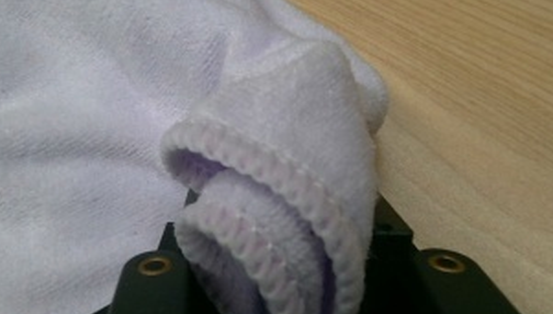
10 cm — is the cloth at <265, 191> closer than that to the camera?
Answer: Yes.
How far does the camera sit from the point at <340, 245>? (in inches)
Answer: ~2.6 in.
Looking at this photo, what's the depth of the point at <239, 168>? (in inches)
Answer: ~2.7 in.
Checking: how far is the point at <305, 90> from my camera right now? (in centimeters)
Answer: ~8.1 cm.
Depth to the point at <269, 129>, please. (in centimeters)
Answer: ~7.2 cm.
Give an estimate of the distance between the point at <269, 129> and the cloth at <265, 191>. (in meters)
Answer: ~0.012 m.
